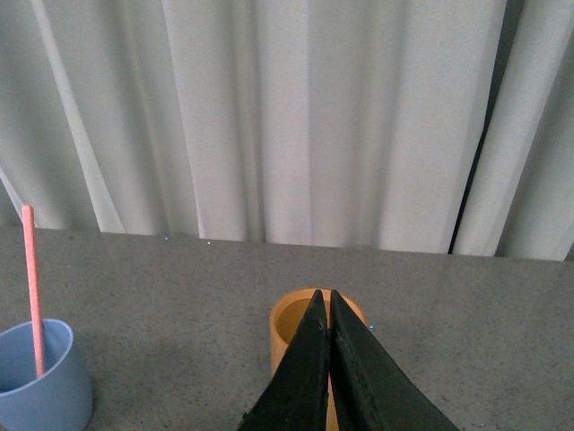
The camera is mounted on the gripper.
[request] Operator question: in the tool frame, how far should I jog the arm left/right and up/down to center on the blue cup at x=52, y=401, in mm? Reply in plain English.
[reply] Aligning the claw with the blue cup at x=52, y=401 in the end effector's frame takes 210 mm left and 216 mm down.
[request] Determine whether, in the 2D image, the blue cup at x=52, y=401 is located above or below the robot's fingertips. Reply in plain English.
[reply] In the 2D image, the blue cup at x=52, y=401 is below the robot's fingertips.
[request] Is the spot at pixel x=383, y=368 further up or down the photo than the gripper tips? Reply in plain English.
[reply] The spot at pixel x=383, y=368 is further down in the photo.
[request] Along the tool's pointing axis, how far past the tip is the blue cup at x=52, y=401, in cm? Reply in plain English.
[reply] Along where the gripper points, the separation between its tips and the blue cup at x=52, y=401 is 10.8 cm.
